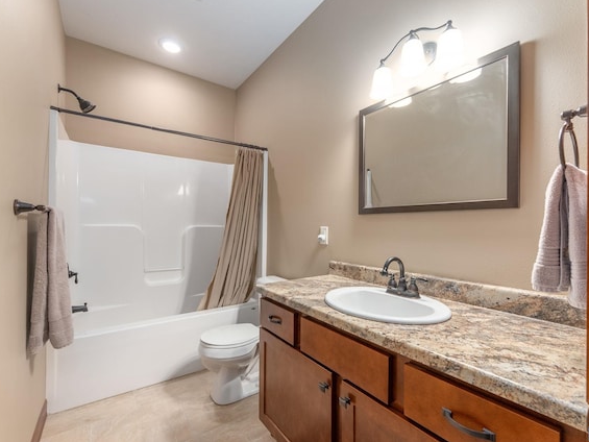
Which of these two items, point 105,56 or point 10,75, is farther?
point 105,56

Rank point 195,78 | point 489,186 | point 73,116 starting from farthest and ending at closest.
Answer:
point 195,78 > point 73,116 > point 489,186

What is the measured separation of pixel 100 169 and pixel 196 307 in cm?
159

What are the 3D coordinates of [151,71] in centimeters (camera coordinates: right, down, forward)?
(-144, -151, 287)

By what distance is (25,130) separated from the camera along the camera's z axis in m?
1.26

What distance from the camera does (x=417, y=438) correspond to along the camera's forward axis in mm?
726

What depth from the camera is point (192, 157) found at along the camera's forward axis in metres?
3.14

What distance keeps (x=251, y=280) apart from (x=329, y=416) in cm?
165

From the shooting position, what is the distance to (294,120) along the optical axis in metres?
2.26

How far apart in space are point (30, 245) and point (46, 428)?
1.05 meters

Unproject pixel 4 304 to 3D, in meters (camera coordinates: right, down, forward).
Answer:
(-1.05, 0.30, 1.04)

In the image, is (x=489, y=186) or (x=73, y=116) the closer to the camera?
(x=489, y=186)

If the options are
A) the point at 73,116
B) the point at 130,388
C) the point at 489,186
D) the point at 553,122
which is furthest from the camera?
the point at 73,116

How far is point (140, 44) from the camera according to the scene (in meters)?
2.55

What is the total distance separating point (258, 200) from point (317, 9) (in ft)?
5.03

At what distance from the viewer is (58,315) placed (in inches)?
54.5

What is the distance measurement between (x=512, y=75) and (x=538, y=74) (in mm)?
79

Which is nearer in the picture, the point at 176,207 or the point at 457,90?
the point at 457,90

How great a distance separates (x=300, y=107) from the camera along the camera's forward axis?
2.18 metres

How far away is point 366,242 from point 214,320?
140 cm

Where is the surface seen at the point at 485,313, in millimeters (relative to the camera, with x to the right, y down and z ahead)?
(690, 334, 998)

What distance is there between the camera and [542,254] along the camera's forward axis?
66cm

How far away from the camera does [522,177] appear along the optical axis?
3.31 feet
